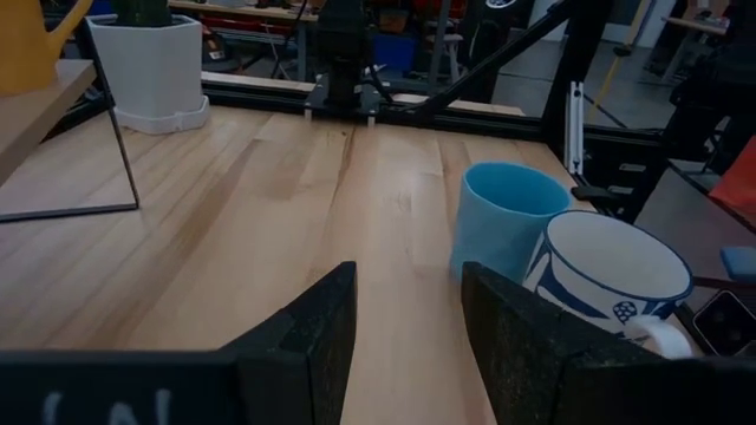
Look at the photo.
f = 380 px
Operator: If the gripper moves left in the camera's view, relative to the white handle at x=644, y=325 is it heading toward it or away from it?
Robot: away from it
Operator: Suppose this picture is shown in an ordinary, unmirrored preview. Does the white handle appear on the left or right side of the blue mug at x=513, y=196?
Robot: right
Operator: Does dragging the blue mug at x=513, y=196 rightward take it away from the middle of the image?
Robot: yes
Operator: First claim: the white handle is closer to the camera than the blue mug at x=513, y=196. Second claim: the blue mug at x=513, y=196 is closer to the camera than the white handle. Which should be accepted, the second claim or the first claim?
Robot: the first claim
